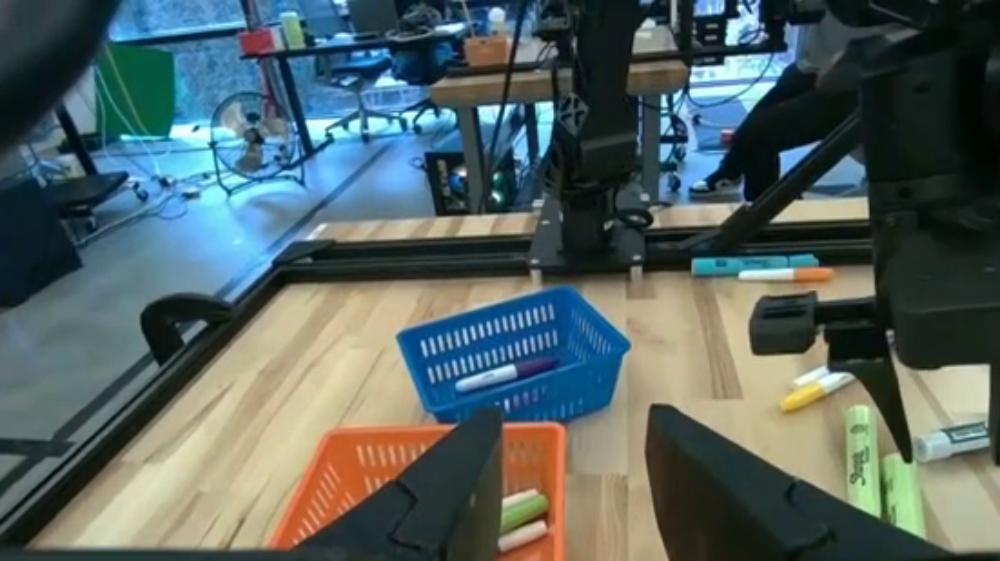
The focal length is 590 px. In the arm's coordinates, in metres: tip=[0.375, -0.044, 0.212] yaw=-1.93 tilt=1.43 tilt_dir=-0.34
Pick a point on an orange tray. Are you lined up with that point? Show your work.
Orange tray: pixel (365, 454)
Spot straight below the gripper: below the image
Gap right in the image ≈ -0.137 m
Gap up in the image ≈ 0.207 m
Image right, in the arm's axes = (cos(yaw), sin(yaw)) = (cos(-1.93), sin(-1.93)) = (-0.352, -0.936)
Image up, in the arm's axes = (-sin(yaw), cos(yaw)) = (0.936, -0.352)
Move = gap right * image right + gap up * image up = -0.137 * (-0.352, -0.936) + 0.207 * (0.936, -0.352) = (0.242, 0.055) m
New position = tip + move = (0.375, -0.044) + (0.242, 0.055) = (0.617, 0.011) m
Length of the move = sqrt(0.242^2 + 0.055^2) = 0.248 m
Lined up (within 0.02 m)? 0.248 >= 0.02, so no
